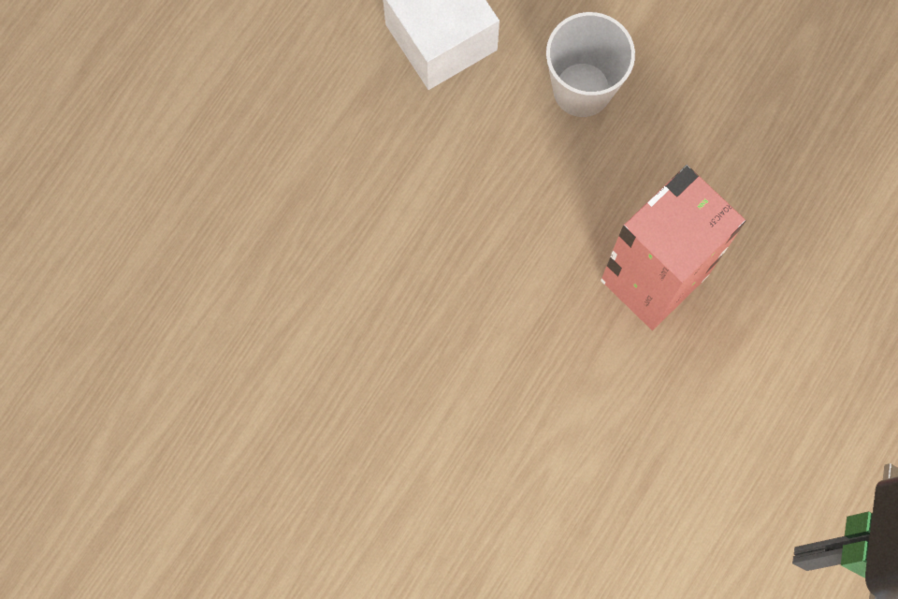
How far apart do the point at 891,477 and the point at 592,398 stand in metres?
0.382

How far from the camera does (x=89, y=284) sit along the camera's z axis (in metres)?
1.327

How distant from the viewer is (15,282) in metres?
1.327

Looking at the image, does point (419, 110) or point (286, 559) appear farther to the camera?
point (419, 110)

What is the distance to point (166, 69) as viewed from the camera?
54.07 inches

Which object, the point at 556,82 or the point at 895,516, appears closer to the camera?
the point at 895,516

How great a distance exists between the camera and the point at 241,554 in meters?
1.272

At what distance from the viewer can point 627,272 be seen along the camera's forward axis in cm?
124.1

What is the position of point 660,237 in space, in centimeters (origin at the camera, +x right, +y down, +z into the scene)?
(16.4, -4.8, 114.9)

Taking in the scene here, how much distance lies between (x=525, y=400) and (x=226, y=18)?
17.85 inches

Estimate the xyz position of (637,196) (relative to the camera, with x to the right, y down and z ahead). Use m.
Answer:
(0.171, -0.094, 1.344)

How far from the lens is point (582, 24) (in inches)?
51.42

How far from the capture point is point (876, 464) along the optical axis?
1288 mm

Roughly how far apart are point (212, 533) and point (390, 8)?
486mm

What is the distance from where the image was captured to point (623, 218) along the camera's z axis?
52.73 inches

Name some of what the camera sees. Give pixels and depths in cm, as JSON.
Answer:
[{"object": "cup", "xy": [588, 62], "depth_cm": 136.6}]

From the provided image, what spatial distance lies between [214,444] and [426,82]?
1.242 feet

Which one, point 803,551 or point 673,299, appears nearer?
point 803,551
